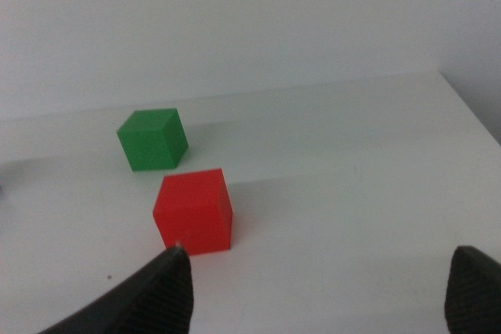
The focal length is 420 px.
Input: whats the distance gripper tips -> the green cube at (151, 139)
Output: 37 centimetres
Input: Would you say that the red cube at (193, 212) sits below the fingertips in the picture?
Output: no
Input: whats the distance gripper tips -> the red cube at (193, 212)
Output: 22 centimetres
